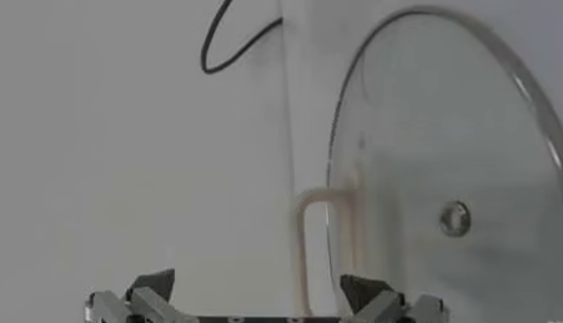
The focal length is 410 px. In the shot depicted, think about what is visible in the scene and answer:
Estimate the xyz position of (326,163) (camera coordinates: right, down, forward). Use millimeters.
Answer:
(45, 3, 430)

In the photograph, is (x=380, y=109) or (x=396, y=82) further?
(x=380, y=109)

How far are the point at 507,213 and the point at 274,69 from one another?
45.8 centimetres

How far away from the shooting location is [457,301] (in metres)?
0.212

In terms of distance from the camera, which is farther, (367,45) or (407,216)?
(367,45)

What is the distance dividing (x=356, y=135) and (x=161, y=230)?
339mm

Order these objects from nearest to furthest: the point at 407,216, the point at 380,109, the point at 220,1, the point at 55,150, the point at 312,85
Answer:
the point at 407,216 → the point at 380,109 → the point at 312,85 → the point at 55,150 → the point at 220,1

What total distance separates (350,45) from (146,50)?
0.339m

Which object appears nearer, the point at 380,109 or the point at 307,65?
the point at 380,109

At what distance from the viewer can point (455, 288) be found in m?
0.213

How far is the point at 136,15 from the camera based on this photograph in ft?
1.878

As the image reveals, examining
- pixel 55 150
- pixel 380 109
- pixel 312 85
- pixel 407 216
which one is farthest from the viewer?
pixel 55 150

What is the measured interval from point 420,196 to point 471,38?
88 mm

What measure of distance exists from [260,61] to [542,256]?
48.5cm

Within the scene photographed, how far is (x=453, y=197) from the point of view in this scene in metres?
0.213

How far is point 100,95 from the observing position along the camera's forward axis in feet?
1.821

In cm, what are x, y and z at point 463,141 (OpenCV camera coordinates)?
(8.5, -0.9, 20.3)

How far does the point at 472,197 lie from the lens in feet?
0.652

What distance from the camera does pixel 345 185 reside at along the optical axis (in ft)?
1.172

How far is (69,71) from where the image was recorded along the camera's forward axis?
0.550 m

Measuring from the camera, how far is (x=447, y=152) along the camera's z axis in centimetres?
21.6

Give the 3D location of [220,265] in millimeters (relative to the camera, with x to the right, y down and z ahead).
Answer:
(-86, 144, 562)

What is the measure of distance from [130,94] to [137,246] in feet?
0.699
